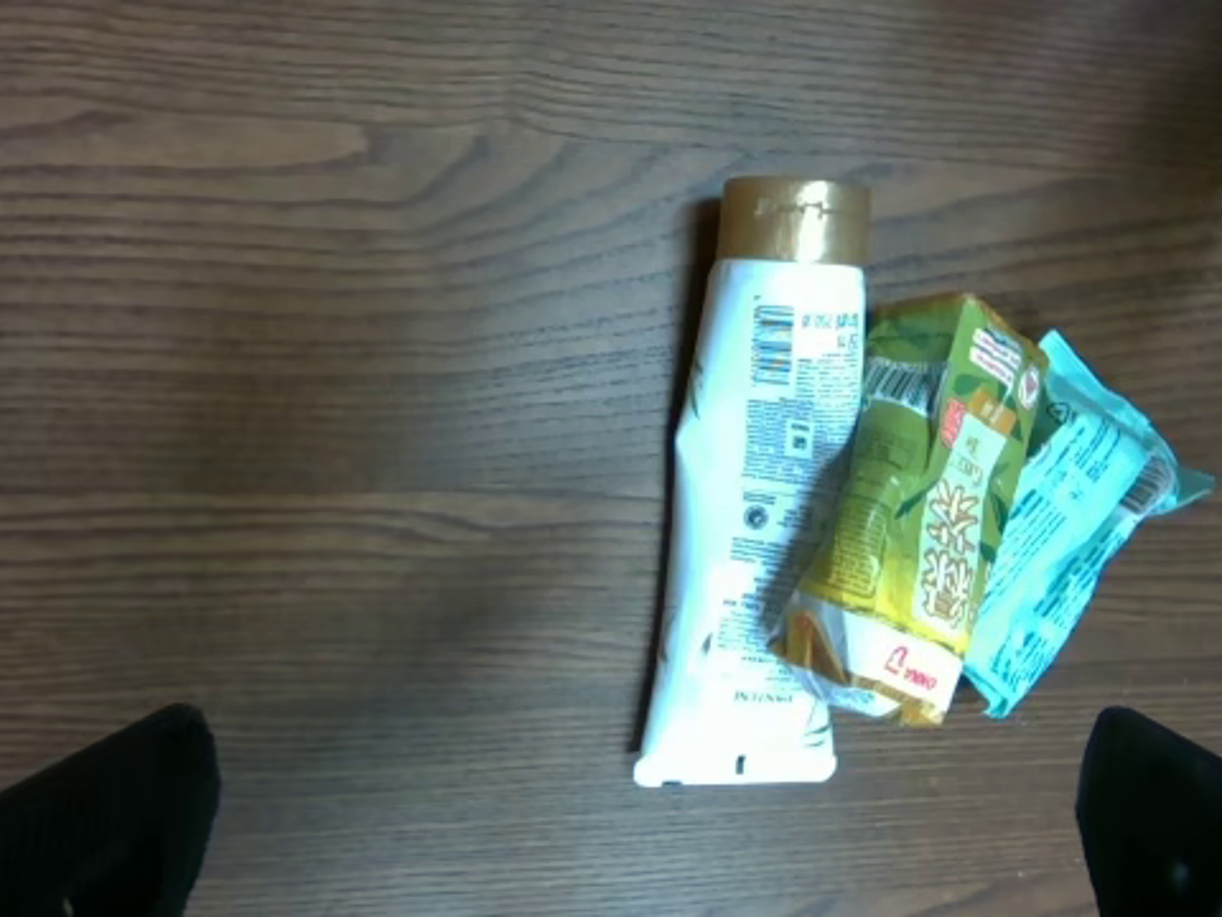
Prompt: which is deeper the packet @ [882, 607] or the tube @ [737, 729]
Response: the tube

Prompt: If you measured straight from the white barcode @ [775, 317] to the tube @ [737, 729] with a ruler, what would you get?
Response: 5.5 inches

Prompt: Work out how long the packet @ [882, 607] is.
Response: 5.2 inches

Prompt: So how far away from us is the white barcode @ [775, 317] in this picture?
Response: 10.1 inches

